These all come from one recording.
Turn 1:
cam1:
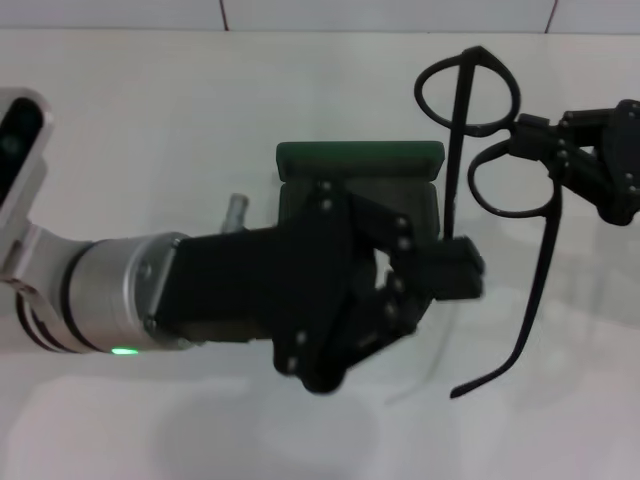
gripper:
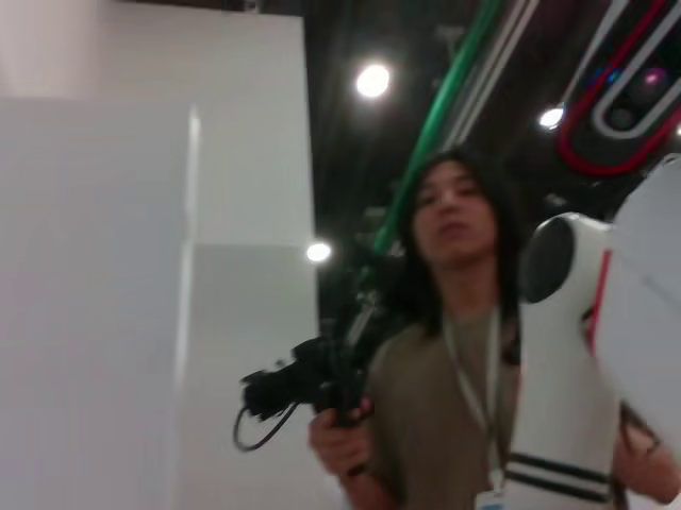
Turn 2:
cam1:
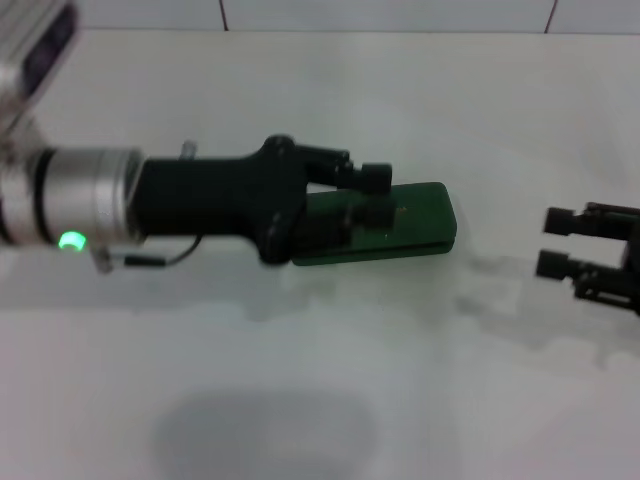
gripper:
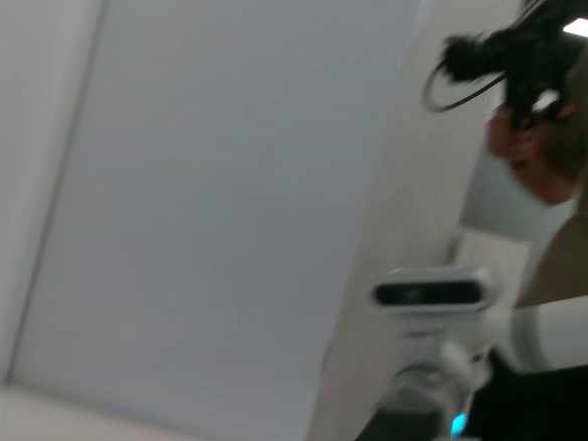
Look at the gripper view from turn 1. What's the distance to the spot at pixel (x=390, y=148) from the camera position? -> About 14 feet.
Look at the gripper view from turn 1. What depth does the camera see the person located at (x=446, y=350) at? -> About 3 feet.
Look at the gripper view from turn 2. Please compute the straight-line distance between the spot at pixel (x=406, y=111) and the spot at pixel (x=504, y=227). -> About 2 feet.
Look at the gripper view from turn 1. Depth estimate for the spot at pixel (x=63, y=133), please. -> About 3 feet.
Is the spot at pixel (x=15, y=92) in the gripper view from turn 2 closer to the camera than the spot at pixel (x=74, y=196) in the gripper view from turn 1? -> Yep.
